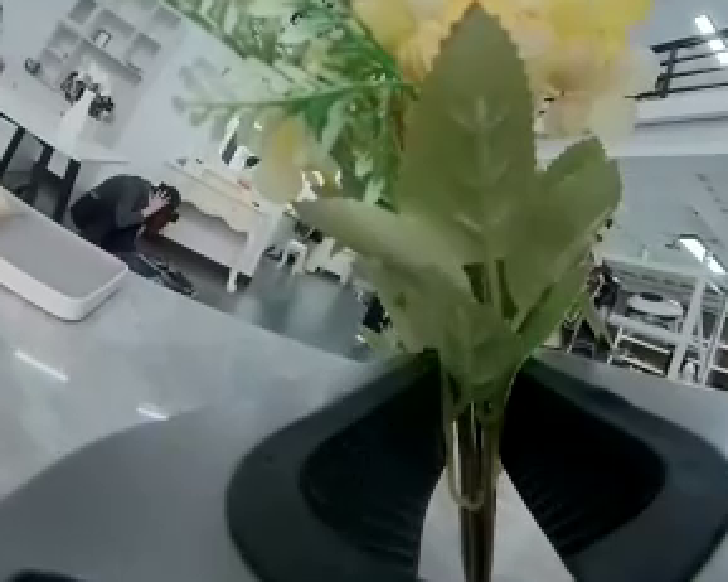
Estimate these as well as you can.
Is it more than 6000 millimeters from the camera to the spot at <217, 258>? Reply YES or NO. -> NO
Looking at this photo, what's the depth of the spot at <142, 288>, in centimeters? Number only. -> 60
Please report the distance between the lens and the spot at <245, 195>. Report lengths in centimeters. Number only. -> 304
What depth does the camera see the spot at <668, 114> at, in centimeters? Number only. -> 179
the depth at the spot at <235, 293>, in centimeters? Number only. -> 321
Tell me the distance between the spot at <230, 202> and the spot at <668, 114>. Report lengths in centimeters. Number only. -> 334
